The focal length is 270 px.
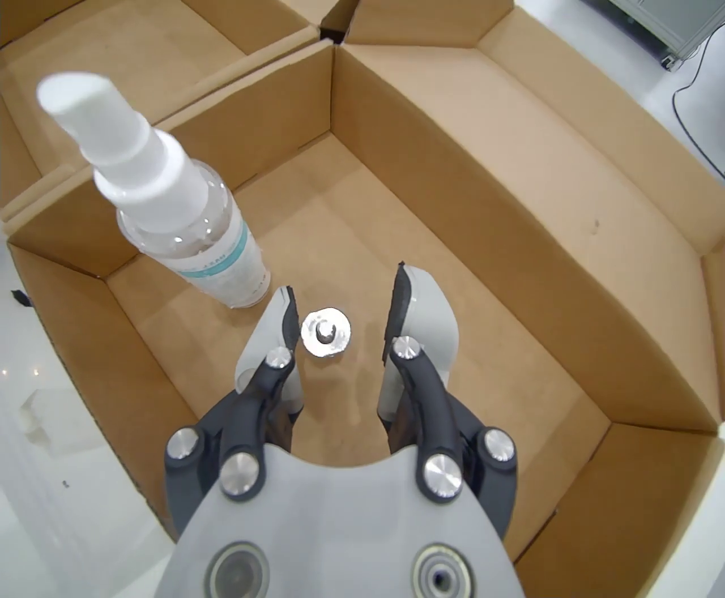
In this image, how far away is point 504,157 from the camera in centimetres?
15.7

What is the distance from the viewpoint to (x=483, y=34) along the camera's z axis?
0.833 ft

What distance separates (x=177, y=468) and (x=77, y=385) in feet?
0.261

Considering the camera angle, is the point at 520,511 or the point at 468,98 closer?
the point at 520,511

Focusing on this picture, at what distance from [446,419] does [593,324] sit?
0.139 m

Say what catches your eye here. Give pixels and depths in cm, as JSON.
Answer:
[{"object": "spray bottle", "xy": [176, 221], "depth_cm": 8.6}, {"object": "box", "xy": [510, 187], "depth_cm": 14.2}]

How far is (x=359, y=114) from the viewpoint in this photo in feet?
0.611

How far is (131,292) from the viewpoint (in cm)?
17.5

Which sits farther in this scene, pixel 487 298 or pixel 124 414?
pixel 487 298

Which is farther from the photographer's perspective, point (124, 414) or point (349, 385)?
point (349, 385)

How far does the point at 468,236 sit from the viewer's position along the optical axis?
0.181 m

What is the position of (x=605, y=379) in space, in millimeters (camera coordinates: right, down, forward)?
(161, 60, 160)

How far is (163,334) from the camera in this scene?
169 millimetres

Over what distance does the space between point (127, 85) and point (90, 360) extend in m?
0.247

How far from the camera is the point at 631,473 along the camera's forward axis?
0.138m

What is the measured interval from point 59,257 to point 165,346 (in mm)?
76

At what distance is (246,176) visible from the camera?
19.7 centimetres

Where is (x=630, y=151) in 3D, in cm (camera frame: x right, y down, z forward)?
(26.2, -12.6, 23.0)
